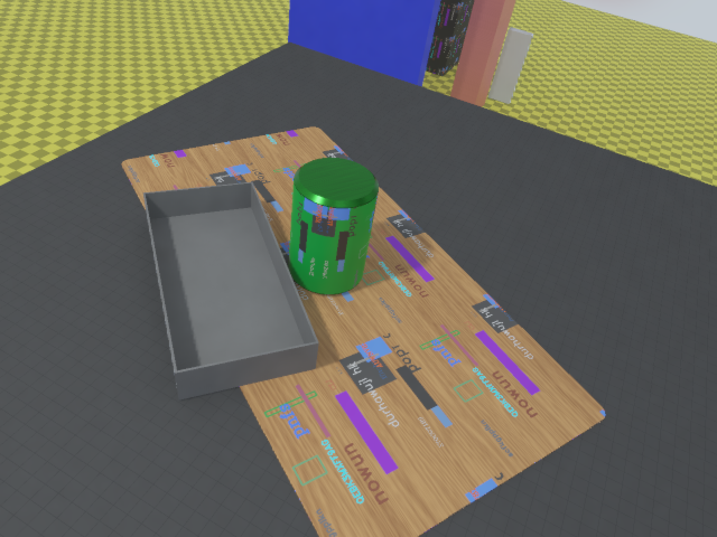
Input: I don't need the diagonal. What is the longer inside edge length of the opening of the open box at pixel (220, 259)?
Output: 223 millimeters.
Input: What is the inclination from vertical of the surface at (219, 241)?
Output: 90°.
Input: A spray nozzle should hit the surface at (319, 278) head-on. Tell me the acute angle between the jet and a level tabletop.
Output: 0°.
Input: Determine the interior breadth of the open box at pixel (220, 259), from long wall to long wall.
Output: 106 millimeters.
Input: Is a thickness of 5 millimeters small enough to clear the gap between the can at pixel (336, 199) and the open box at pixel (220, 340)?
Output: Yes.
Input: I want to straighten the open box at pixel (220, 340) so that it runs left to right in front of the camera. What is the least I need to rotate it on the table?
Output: 69°.
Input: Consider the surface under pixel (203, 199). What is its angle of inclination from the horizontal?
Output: 90°.
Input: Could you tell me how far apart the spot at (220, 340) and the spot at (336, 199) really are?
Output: 154 millimeters.
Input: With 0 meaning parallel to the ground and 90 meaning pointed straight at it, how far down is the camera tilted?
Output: 42°.
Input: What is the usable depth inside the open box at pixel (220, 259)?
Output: 32 millimeters.
